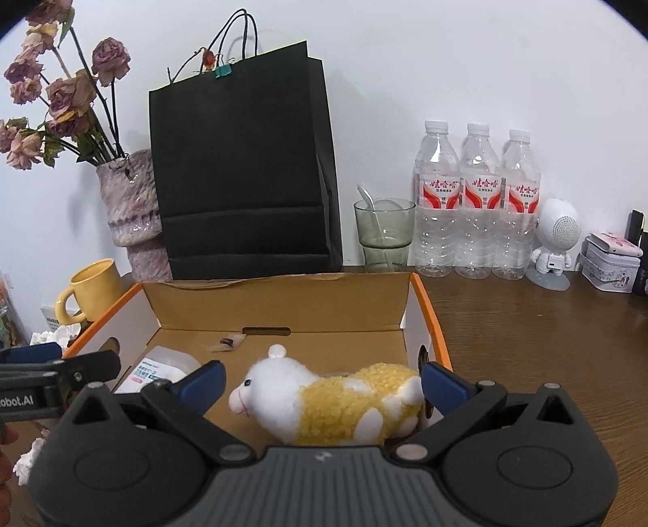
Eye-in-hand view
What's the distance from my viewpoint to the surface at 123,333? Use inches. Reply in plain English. Seen from the camera, the surface at 123,333 lies at a depth of 12 inches.
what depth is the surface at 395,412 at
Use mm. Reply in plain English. From where the picture was taken, the surface at 395,412 is about 181 millimetres away.
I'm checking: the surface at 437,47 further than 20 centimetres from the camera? yes
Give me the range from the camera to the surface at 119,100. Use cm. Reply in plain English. The surface at 119,100 is at a depth of 41 centimetres.
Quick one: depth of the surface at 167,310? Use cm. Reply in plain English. In this image, the depth of the surface at 167,310 is roughly 35 centimetres.
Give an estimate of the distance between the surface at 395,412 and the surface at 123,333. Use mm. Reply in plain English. Measured in 3D, the distance from the surface at 395,412 to the surface at 123,333 is 306 millimetres.
